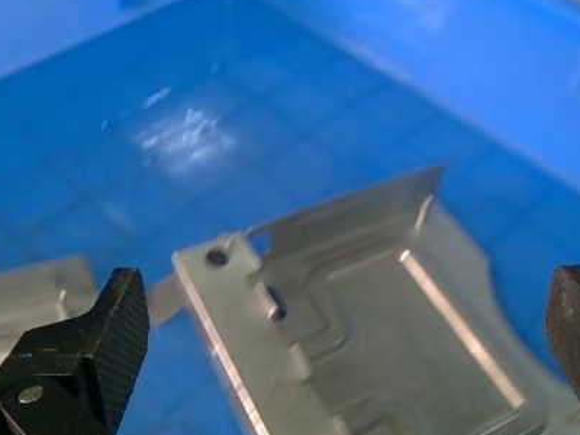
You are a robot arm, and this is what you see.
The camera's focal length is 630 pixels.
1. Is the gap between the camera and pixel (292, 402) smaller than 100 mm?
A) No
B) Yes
A) No
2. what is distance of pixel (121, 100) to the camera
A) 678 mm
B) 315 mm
B) 315 mm
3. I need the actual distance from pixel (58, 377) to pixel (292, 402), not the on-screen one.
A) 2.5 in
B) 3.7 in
B) 3.7 in
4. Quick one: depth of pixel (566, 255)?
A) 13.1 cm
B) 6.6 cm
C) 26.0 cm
C) 26.0 cm
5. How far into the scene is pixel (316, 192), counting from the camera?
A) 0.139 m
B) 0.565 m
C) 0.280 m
C) 0.280 m
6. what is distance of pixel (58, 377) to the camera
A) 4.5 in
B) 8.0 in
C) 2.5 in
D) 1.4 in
A) 4.5 in
